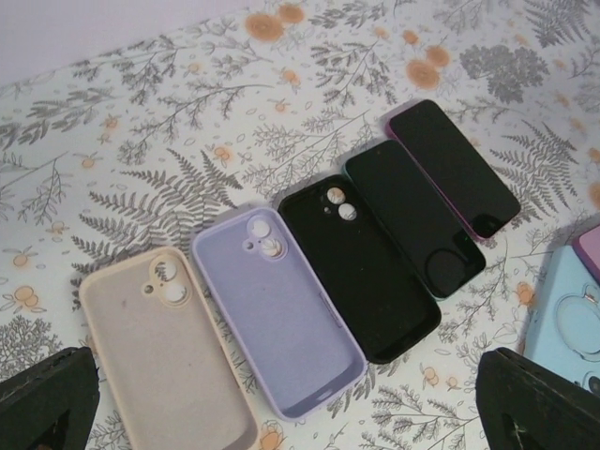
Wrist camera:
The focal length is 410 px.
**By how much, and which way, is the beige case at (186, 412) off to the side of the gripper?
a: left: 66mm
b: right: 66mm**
a: left: 66mm

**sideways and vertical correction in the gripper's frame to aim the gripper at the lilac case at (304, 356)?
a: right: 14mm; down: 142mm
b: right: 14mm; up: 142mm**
a: right: 14mm; down: 142mm

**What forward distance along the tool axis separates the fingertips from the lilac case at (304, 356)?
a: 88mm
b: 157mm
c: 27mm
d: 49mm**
b: 157mm

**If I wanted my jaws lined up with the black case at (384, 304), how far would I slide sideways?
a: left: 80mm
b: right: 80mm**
b: right: 80mm

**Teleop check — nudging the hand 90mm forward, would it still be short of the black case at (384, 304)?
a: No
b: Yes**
b: Yes

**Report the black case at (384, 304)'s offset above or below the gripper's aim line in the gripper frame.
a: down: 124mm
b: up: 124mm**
a: down: 124mm

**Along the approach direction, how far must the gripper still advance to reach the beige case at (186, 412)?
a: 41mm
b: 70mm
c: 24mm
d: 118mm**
d: 118mm

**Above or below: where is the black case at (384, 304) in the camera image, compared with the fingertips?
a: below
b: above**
b: above

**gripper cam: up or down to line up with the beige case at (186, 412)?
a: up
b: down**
b: down

